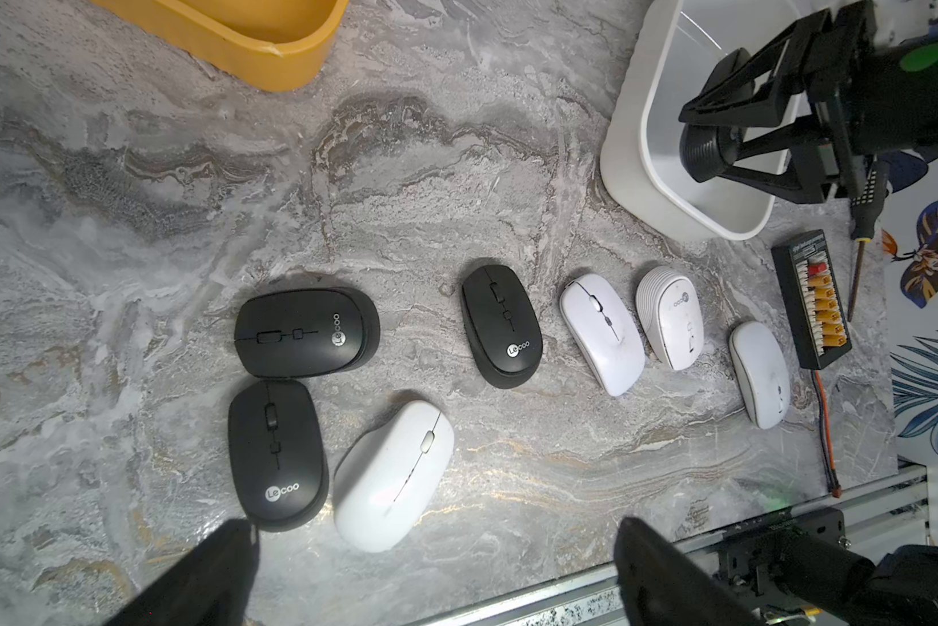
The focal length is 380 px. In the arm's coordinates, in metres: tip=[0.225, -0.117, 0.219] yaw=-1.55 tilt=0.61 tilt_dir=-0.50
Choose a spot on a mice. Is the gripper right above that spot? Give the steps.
Mice: at (500, 327)
Where the gripper would land: (347, 413)
Error right in the picture ≈ 0.114 m
Error up in the picture ≈ 0.062 m
Picture right, in the arm's axes = (cos(yaw), sin(yaw)) = (cos(-1.55), sin(-1.55)) = (0.021, -1.000)
Picture up, in the arm's axes = (-sin(yaw), cos(yaw)) = (1.000, 0.021)
Move = error right · picture right + error up · picture up = 0.114 · (0.021, -1.000) + 0.062 · (1.000, 0.021) = (0.064, -0.113) m
New position = tip + move = (0.225, -0.117) + (0.064, -0.113) = (0.289, -0.230) m
Distance to move = √(0.064² + (-0.113)²) = 0.130 m
Lined up (within 0.02 m)? 0.130 ≥ 0.02, so no
